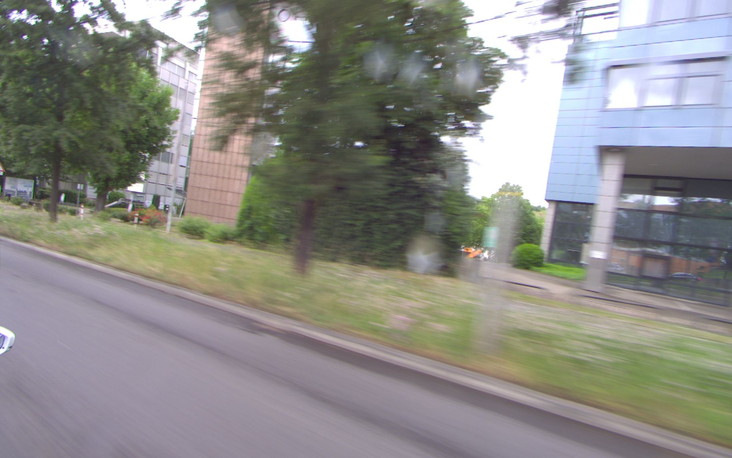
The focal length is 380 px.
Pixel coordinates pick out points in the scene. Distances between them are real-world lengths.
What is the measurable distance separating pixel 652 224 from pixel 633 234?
100 cm

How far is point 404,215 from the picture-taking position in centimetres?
1308

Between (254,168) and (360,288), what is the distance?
2.78 meters

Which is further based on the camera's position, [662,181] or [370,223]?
[662,181]

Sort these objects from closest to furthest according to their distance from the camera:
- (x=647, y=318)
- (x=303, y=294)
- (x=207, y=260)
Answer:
(x=303, y=294) → (x=207, y=260) → (x=647, y=318)

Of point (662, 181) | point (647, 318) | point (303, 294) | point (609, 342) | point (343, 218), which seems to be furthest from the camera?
point (662, 181)

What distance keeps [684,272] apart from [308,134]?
2227 cm

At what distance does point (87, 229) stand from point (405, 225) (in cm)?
1006

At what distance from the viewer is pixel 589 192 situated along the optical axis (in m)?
33.8

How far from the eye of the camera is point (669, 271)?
1986 cm

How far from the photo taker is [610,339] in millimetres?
4657

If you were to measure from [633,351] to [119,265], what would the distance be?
977 cm

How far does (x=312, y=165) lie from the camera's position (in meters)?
6.33

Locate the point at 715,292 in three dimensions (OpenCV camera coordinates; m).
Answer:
(17.44, 2.58, 18.87)

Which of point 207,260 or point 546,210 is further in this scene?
point 546,210

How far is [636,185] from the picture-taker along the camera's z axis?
20.9 meters

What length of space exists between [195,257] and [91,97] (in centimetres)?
873

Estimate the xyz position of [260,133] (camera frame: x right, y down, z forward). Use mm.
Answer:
(-2092, -1982, 7361)

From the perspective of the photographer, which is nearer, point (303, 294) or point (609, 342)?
point (609, 342)

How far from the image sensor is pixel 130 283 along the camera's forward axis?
7.77m

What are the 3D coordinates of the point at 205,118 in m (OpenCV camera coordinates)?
(-3.19, -2.28, 7.40)

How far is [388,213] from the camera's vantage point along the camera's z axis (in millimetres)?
13111

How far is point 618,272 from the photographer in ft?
69.3
